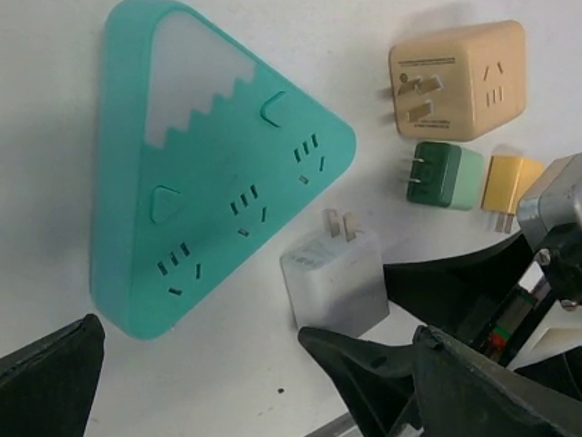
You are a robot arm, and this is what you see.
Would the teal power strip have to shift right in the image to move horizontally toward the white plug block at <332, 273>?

yes

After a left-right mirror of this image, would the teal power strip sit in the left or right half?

right

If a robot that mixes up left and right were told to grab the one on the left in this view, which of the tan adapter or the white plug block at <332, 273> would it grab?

the tan adapter

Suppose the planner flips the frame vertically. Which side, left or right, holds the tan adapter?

right

